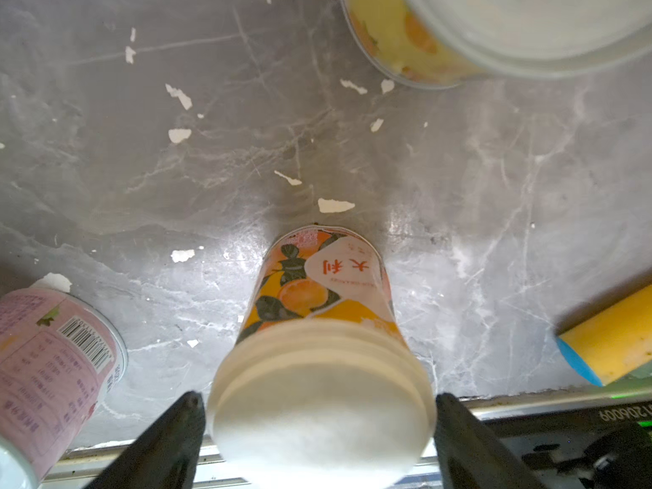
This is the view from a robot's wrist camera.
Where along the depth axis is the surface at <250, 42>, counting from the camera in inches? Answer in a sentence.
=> I'd estimate 4.1 inches.
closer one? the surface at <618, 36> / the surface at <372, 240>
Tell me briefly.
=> Closer: the surface at <618, 36>
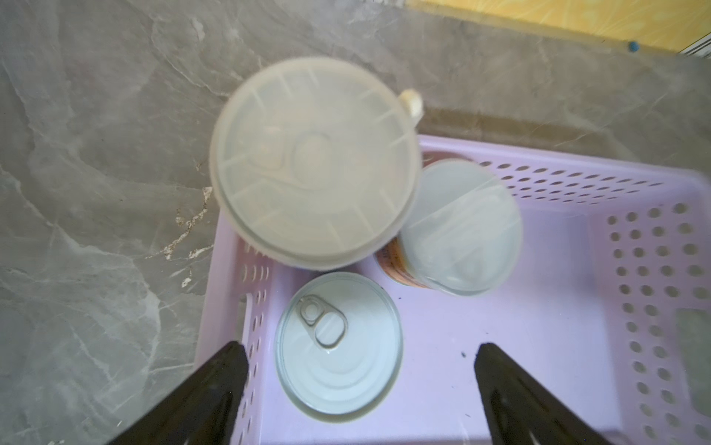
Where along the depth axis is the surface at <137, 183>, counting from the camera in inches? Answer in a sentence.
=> I'd estimate 7.9 inches.
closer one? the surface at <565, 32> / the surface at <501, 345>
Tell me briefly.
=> Closer: the surface at <501, 345>
